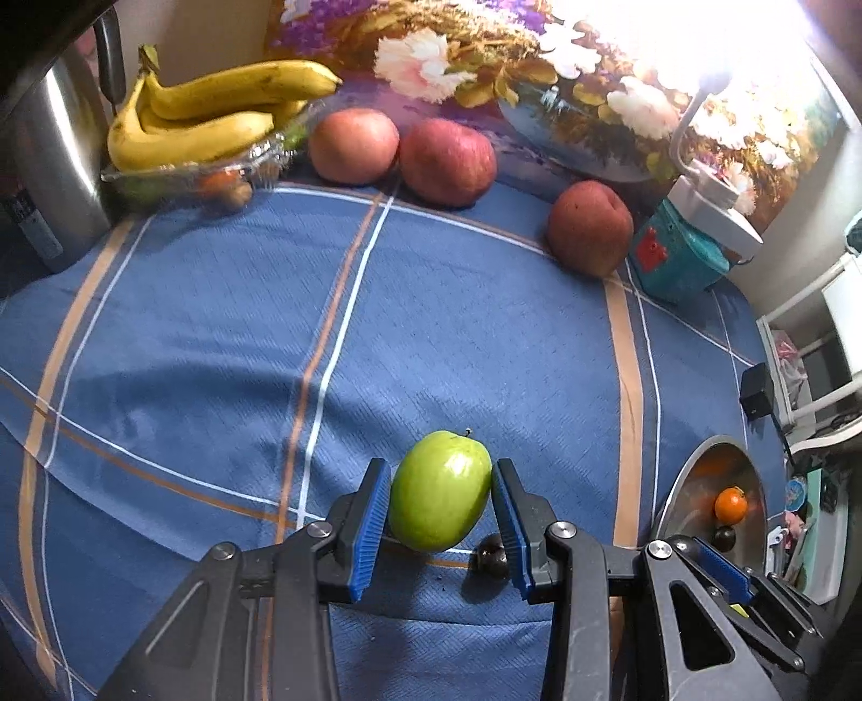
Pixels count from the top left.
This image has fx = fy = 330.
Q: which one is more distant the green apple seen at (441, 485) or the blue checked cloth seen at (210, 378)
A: the blue checked cloth
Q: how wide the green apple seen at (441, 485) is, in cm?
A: 3.6 cm
